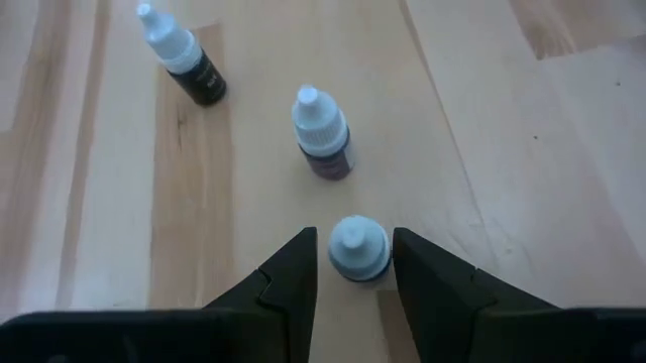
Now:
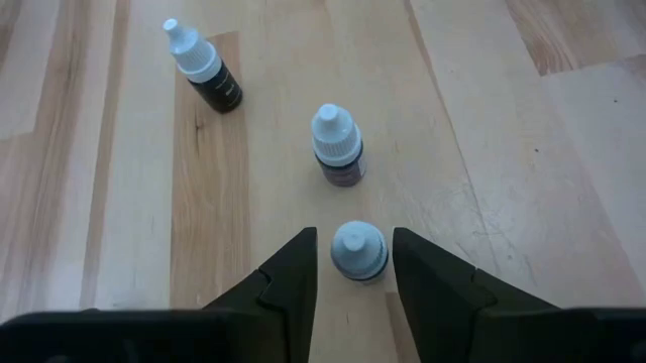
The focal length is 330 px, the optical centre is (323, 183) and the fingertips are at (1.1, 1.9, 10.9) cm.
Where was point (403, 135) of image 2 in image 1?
[394, 127]
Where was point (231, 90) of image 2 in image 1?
[213, 81]
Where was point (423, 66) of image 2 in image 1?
[414, 52]
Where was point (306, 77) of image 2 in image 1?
[292, 68]
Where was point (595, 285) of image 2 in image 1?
[599, 278]
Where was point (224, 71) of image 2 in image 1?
[205, 61]
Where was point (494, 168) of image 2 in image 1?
[490, 158]
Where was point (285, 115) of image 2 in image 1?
[270, 107]
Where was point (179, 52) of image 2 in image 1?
[154, 39]
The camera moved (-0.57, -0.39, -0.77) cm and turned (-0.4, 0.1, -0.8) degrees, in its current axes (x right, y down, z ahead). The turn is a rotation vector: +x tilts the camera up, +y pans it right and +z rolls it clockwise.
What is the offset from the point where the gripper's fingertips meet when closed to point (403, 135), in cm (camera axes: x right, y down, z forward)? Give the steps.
Same point in image 1: (394, 127)
Lens distortion: small
With the camera's turn undone = (394, 127) rotated by (0.4, -0.1, 0.8) degrees = (394, 126)
Disparity in x = 394 − 403 = -9 px, too small to triangulate
Estimated depth ≈ 14.7 cm
Right of the camera = (x − centre x) × depth / focal length = (403 − 323) × 14.7 / 330 = 3.6 cm
Down from the camera = (y − centre y) × depth / focal length = (135 − 183) × 14.7 / 330 = -2.1 cm
From the fingertips = (right, down, depth) − fingertips = (3.6, -2.1, 14.7) − (1.1, 1.9, 10.9) = (2.5, -4.0, 3.8) cm
Between the fingers? no
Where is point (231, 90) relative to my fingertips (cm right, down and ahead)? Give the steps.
Same point in image 1: (213, 81)
Lens distortion: small
With the camera's turn undone = (213, 81) rotated by (0.4, -0.1, 0.8) degrees = (214, 77)
Disparity in x = 214 − 231 = -17 px
Pixels from centre = 214 − 323 = -109 px
Depth = (focal length × move right − pixels from centre × move ahead) / disparity = (330 × (-0.57) − (-109) × (-0.77)) / (-17) = (-188.1 − 83.93) / (-17) = -272.03 / (-17) = 16.0 cm
Right of the camera = (x − centre x) × depth / focal length = (231 − 323) × 16.0 / 330 = -4.5 cm
Down from the camera = (y − centre y) × depth / focal length = (90 − 183) × 16.0 / 330 = -4.5 cm
From the fingertips = (right, down, depth) − fingertips = (-4.5, -4.5, 16.0) − (1.1, 1.9, 10.9) = (-5.6, -6.4, 5.1) cm
Between the fingers? no
